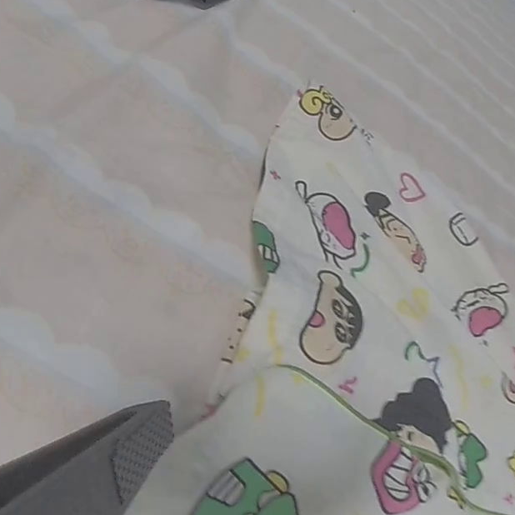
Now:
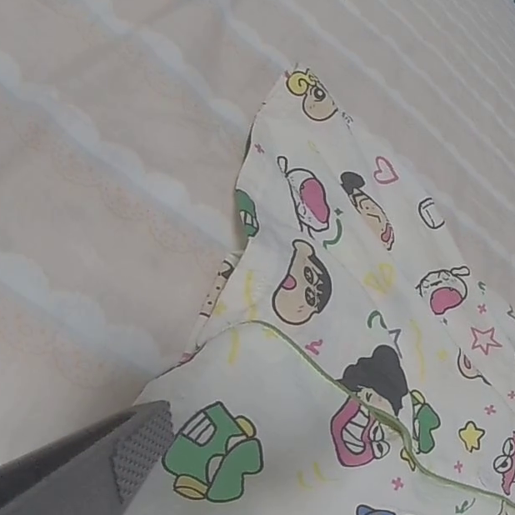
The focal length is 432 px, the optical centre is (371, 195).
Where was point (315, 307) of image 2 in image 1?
[346, 343]
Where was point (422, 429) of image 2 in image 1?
[469, 462]
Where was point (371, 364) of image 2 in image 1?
[410, 399]
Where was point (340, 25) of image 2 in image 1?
[351, 39]
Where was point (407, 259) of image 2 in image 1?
[441, 281]
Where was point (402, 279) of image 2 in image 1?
[437, 303]
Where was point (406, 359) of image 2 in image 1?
[447, 389]
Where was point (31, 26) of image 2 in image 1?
[24, 62]
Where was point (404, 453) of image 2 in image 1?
[451, 492]
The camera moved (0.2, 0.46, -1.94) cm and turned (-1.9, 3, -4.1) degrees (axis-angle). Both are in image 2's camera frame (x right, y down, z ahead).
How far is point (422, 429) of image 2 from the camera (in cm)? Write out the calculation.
Same point in image 1: (469, 462)
Lens distortion: too large to triangulate
Estimated depth ≈ 25.9 cm
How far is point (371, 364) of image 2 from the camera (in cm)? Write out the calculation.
Same point in image 1: (410, 399)
Lens distortion: too large to triangulate
Estimated depth ≈ 24.1 cm
